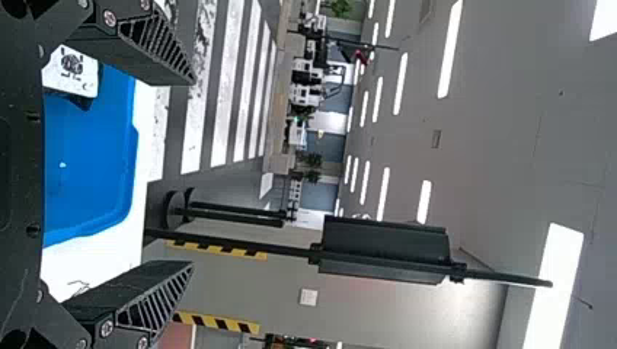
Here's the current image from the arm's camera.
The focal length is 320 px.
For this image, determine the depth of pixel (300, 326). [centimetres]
250.0 centimetres.
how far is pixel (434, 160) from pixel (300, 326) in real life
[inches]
114.3 inches.
